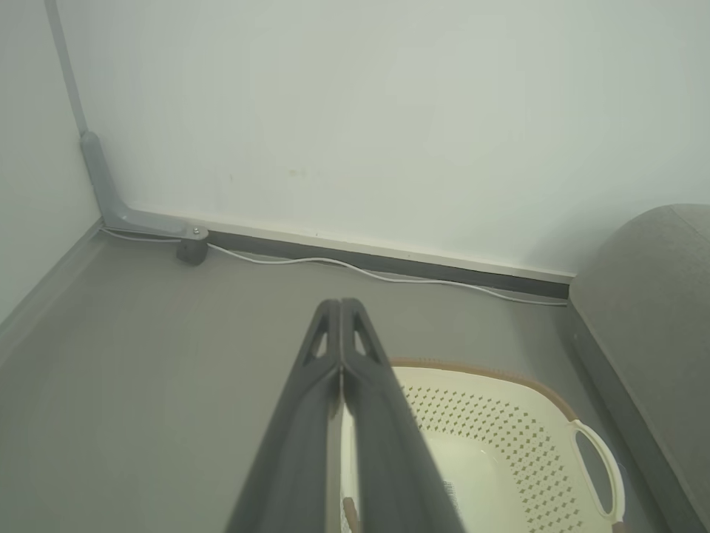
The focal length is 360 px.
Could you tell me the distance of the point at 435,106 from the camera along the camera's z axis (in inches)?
25.03

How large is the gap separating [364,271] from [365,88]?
0.390m

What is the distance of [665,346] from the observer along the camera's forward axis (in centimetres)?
49.8

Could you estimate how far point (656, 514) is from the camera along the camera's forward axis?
51.4cm

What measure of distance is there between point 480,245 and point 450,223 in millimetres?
97

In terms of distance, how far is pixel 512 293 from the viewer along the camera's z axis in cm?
88.6

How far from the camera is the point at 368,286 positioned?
0.820m

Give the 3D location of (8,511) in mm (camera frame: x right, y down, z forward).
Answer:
(-424, 299, 391)

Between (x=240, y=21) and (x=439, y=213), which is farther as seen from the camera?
(x=439, y=213)

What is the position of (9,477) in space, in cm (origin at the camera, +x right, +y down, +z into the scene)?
(-44.6, 27.3, 41.9)

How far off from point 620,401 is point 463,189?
0.462 meters

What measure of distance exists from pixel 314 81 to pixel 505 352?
62.9cm

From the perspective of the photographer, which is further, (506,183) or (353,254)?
(353,254)

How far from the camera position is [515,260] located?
85.0 cm

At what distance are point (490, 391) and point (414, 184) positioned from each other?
0.417 m

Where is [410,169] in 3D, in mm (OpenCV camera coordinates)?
(110, -189, 711)

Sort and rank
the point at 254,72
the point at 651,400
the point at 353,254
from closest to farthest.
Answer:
the point at 651,400 < the point at 254,72 < the point at 353,254

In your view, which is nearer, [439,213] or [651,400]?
[651,400]

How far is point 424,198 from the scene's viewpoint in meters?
0.751

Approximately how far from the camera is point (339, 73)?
0.604 metres

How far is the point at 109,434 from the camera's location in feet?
1.593

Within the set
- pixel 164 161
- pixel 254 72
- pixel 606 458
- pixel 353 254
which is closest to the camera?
pixel 606 458

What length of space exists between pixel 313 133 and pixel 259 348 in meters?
0.404
